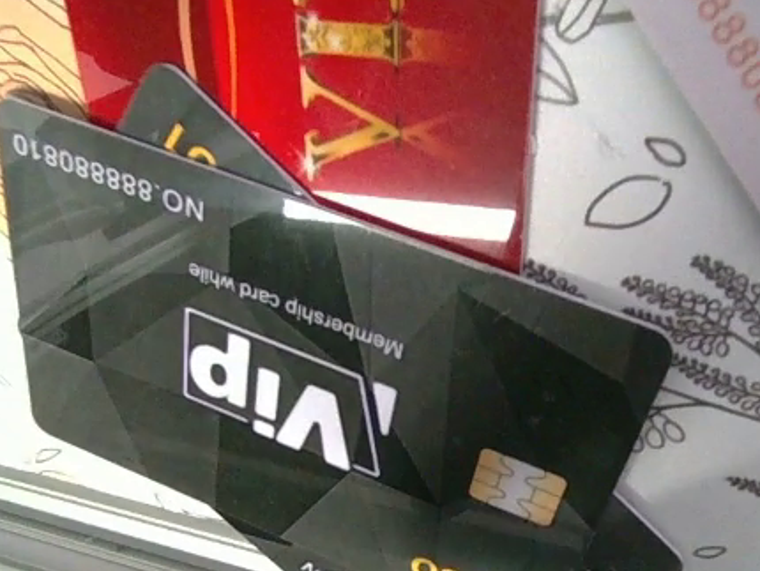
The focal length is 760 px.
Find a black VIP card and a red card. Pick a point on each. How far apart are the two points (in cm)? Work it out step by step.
Black VIP card: at (357, 388), depth: about 9.4 cm
Red card: at (347, 20), depth: about 7.4 cm
Difference across the image: about 3.7 cm
Depth difference = 9.4 - 7.4 = 2.0 cm
Total distance = sqrt(difference across the image^2 + depth difference^2) = sqrt(3.7^2 + 2.0^2) = 4.2 cm
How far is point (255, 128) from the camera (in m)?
0.083
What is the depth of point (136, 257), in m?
0.096
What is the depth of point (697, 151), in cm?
7.0
